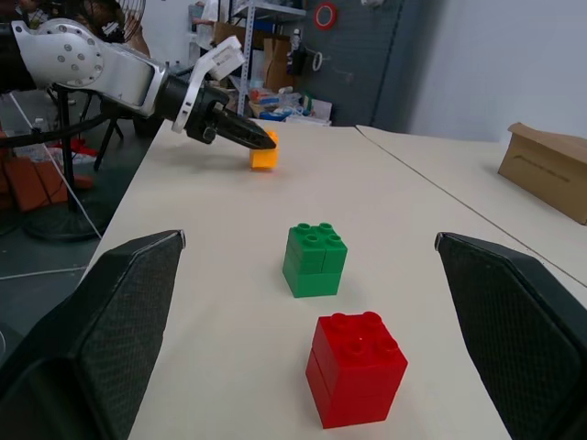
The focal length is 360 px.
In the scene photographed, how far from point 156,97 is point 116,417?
367 millimetres

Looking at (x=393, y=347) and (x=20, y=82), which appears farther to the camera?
(x=20, y=82)

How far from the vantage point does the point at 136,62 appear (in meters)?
0.359

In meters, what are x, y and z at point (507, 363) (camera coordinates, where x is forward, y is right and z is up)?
(0.070, 0.043, -0.028)

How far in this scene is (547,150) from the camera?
1.722 feet

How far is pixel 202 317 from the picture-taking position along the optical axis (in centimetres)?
21.5

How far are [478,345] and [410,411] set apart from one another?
0.377 ft

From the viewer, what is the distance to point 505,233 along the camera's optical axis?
395 millimetres

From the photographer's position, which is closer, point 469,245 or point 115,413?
point 115,413

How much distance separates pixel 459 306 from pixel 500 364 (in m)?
0.019

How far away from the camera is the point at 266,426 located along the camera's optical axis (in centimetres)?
15.7

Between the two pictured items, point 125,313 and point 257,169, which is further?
point 257,169

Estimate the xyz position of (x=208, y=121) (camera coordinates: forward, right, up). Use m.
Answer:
(0.398, -0.088, 0.106)

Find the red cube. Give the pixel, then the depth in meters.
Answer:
[356, 368], 0.146 meters

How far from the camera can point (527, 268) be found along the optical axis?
70mm

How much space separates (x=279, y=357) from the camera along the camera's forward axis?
7.65 inches

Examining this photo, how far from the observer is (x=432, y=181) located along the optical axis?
0.525 meters

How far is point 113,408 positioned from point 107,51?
376 millimetres
